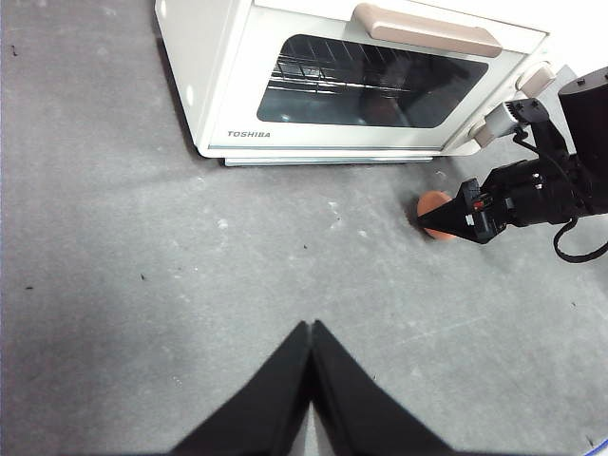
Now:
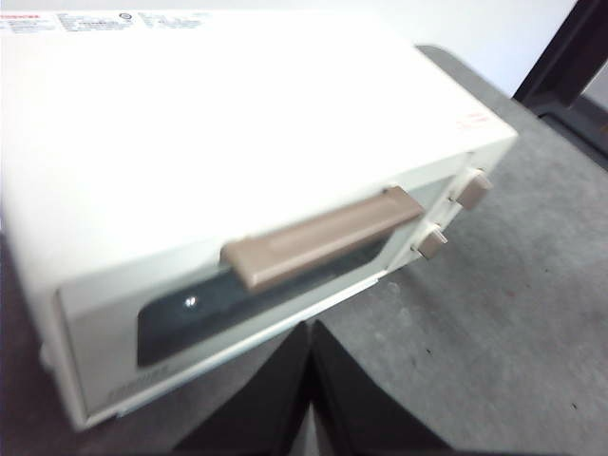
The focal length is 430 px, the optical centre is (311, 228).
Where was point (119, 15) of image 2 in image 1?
out of view
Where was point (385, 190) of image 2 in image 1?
[476, 27]
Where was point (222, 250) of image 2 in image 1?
[357, 6]
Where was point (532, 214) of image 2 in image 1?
hidden
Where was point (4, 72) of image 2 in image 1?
out of view
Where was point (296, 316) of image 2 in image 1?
[361, 153]
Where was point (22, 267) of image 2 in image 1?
out of view
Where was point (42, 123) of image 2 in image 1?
out of view
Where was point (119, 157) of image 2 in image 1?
out of view
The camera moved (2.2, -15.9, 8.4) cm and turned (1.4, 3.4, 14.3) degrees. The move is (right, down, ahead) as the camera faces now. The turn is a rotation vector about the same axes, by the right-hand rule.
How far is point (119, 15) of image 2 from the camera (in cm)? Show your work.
In image 1: out of view, so can't triangulate
Estimated depth ~ 30.9 cm
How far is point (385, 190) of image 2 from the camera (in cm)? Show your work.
In image 1: (476, 27)
Lens distortion: small
With the camera's turn undone = (476, 27) rotated by (-1.4, -3.4, -14.3) degrees = (394, 13)
Parallax in y = 13 - 190 = -177 px
Pixels from centre = 13 - 228 = -215 px
Depth = (focal length * move down - pixels from centre * move ahead) / parallax = (430 * (-15.9) - (-215) * 8.4) / (-177) = (-6837 - (-1806)) / (-177) = -5031 / (-177) = 28.4 cm
